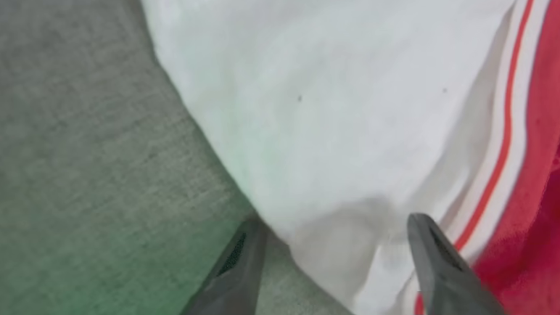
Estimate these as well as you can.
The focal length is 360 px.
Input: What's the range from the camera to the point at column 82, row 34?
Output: ~10.6cm
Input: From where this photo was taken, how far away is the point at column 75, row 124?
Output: ~10.5cm
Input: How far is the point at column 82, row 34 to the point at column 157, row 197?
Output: ~4.8cm
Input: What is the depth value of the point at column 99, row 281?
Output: ~10.6cm
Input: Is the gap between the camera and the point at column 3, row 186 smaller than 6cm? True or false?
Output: false
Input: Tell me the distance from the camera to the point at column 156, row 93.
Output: ~11.1cm
